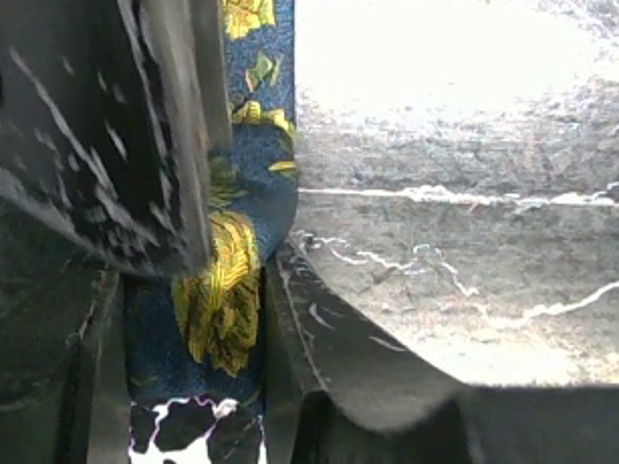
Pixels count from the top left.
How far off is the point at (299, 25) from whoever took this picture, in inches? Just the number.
5.9
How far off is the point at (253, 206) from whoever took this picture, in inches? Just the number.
5.1
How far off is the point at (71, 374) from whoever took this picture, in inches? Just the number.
3.1
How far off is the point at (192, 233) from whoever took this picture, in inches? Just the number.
4.0
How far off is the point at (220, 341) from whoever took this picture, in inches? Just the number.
5.2
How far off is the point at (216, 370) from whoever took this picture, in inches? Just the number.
5.3
